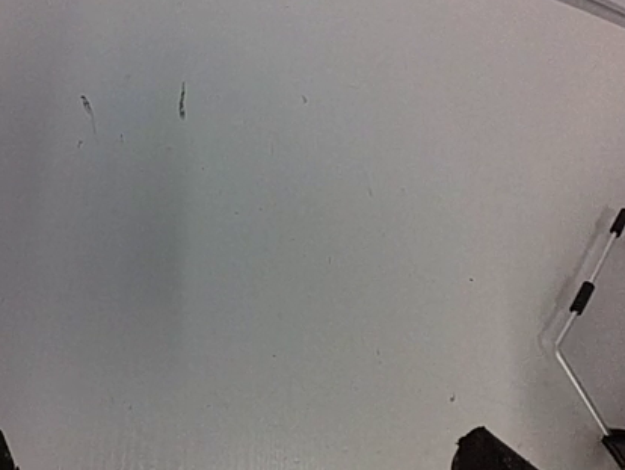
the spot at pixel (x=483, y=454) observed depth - 9.2 centimeters.
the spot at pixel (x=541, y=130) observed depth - 40.5 centimeters.
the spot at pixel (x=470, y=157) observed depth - 37.4 centimeters.
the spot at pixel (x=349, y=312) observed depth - 31.7 centimeters.
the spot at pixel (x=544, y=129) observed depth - 40.6 centimeters.
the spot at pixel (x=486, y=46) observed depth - 41.3 centimeters.
